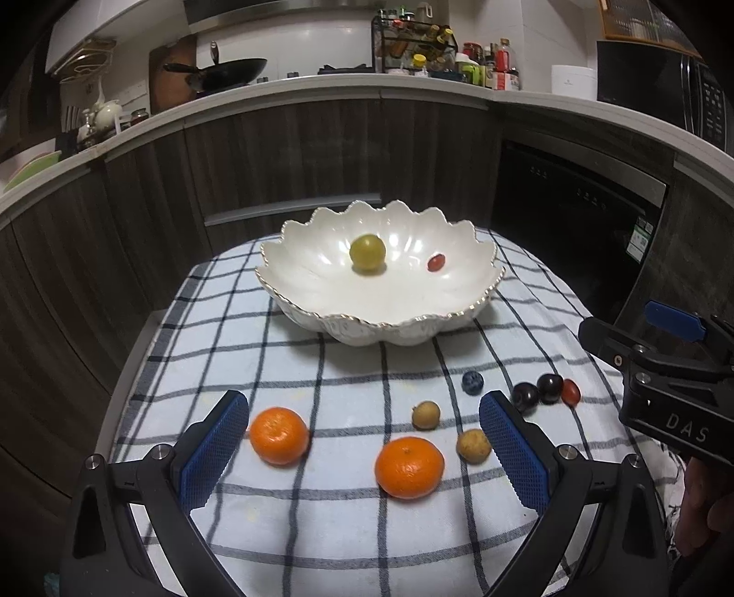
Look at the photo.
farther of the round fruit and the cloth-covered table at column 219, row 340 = The round fruit
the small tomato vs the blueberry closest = The blueberry
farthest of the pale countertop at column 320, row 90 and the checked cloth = The pale countertop
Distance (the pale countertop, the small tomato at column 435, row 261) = 24.8 in
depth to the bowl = 13.7 in
